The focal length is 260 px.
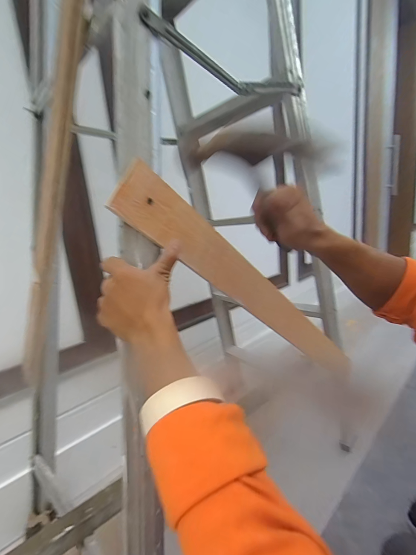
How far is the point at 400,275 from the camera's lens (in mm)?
370

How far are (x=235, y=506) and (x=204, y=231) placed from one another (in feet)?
1.033

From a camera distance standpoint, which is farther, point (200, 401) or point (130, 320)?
point (130, 320)

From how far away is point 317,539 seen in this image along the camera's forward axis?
180 millimetres

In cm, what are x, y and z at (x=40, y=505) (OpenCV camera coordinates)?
(-46.8, 63.9, 72.7)

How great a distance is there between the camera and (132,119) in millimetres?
322

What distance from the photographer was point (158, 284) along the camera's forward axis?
32.7cm

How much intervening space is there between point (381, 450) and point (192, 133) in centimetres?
121.3

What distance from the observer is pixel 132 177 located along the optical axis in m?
0.315

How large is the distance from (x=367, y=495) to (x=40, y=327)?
102.5 cm

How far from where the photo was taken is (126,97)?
1.037 feet

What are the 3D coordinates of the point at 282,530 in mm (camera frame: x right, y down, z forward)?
(50, 169, 174)

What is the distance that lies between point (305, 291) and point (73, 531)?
1.282 m

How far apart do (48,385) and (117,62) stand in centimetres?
76.0

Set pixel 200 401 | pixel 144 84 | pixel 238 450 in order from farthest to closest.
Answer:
pixel 144 84 → pixel 200 401 → pixel 238 450

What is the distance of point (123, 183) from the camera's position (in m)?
0.309

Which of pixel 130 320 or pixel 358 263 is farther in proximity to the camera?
pixel 358 263

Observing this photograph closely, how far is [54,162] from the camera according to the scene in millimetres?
449

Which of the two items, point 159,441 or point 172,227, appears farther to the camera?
point 172,227

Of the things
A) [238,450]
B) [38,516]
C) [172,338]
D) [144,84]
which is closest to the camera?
[238,450]

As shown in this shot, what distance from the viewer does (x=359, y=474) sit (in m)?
0.820

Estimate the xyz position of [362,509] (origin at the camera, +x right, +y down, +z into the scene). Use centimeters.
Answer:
(43.9, 65.7, 73.6)

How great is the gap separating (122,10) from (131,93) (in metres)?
0.089
